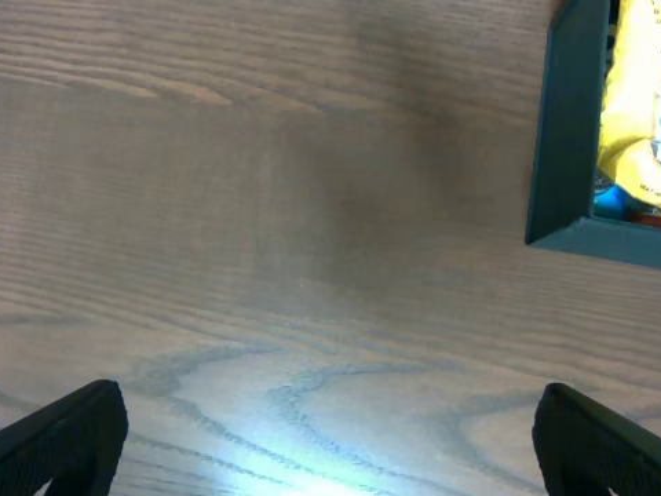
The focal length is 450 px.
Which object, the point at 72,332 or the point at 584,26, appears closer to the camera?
the point at 584,26

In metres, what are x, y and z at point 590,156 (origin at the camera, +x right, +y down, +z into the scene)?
(0.144, -0.051, 0.249)

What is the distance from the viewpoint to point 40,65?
0.359m

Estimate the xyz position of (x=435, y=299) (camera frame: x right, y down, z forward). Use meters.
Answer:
(0.074, 0.037, 0.317)

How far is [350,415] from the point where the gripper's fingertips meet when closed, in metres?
0.224

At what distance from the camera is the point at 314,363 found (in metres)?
0.311

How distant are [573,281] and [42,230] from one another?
392mm

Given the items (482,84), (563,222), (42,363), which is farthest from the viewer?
(482,84)

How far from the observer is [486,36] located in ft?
1.164

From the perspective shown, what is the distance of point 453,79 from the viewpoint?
348mm

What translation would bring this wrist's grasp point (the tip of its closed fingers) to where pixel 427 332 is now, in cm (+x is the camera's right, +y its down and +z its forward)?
(7.0, 2.5, 21.8)

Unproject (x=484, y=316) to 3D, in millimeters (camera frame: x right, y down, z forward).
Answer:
(107, 48, 314)

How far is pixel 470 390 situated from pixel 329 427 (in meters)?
0.099

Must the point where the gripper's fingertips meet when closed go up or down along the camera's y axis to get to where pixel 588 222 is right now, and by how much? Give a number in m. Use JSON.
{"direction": "up", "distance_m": 0.048}

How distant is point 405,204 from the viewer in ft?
1.084

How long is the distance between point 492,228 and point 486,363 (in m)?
0.096

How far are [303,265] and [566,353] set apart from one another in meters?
0.193

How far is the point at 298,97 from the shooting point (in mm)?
349

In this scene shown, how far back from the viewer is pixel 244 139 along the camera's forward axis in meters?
0.343

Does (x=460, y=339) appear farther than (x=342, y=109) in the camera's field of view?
No

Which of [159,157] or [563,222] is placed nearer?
[563,222]

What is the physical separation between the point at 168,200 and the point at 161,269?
0.052 metres

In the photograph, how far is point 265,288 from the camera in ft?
1.054

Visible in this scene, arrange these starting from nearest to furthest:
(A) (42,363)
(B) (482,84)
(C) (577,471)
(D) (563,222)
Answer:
(C) (577,471) → (D) (563,222) → (A) (42,363) → (B) (482,84)

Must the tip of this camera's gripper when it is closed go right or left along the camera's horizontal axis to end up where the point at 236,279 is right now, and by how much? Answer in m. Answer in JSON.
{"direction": "left", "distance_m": 0.066}

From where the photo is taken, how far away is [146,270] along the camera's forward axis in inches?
12.82

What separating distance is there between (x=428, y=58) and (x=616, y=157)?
0.158m
